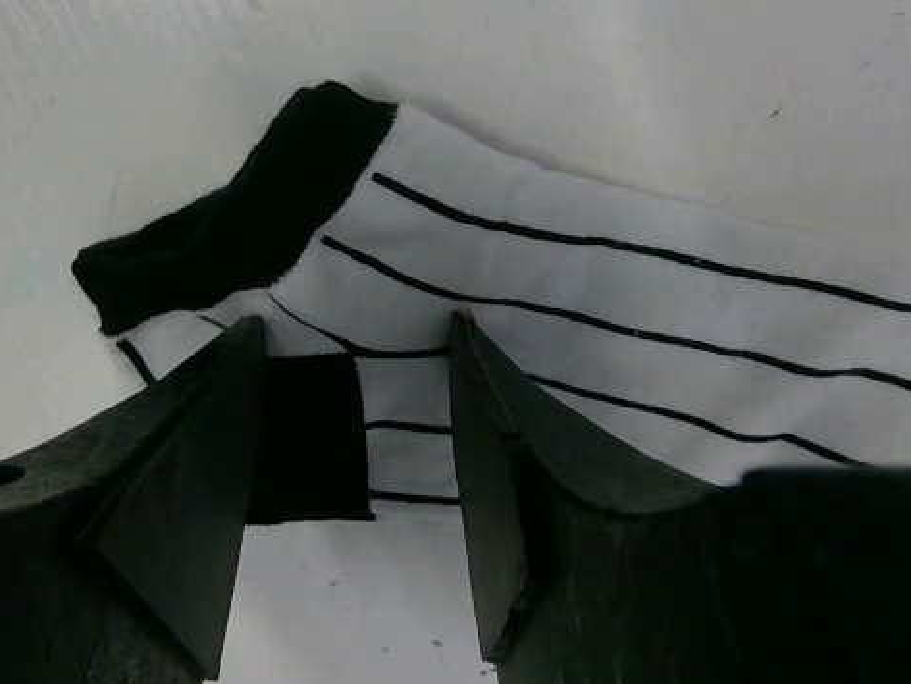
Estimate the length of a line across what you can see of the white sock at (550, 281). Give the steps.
True size ≈ 14.6 cm
Edges: (105, 322), (863, 254)
Apparent size = √((863 − 105)² + (322 − 254)²) = 761 px
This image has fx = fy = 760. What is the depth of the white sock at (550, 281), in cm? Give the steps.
Depth = focal length × true size / apparent size = 760 × 14.6 / 761 = 14.6 cm
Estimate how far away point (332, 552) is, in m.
0.18
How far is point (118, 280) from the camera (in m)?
0.15
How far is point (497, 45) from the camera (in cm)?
13.1
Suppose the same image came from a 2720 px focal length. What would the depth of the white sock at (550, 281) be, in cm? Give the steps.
Depth = focal length × true size / apparent size = 2720 × 14.6 / 761 = 52.2 cm
